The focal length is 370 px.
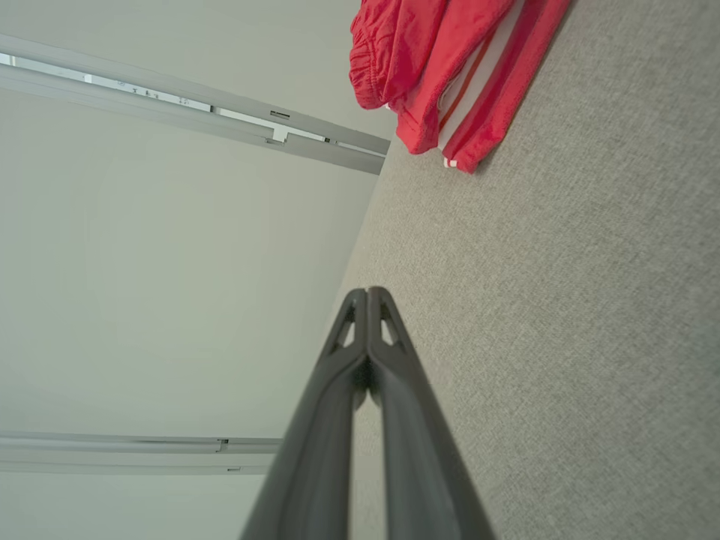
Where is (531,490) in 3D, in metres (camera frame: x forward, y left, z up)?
(0.176, -0.082, -0.105)

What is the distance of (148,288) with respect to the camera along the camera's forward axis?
830 mm

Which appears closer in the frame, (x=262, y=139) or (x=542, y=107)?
(x=542, y=107)

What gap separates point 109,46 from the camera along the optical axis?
568 millimetres

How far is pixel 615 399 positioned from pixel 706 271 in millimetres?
58

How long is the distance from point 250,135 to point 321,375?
697 millimetres

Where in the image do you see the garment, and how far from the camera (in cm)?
(438, 68), 21.5 cm

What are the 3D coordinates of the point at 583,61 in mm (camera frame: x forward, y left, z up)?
(178, -108, 101)

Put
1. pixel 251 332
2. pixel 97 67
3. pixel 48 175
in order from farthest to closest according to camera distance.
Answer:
1. pixel 251 332
2. pixel 48 175
3. pixel 97 67

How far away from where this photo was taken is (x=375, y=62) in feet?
0.787

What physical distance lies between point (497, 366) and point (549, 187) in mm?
98

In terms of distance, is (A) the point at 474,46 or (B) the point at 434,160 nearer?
(A) the point at 474,46

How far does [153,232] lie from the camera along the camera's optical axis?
0.760 metres

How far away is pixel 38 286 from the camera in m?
0.779

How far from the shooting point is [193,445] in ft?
3.727

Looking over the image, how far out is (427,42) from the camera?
221 millimetres

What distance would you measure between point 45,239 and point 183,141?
1.178 ft

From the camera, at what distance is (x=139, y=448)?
1.086 meters
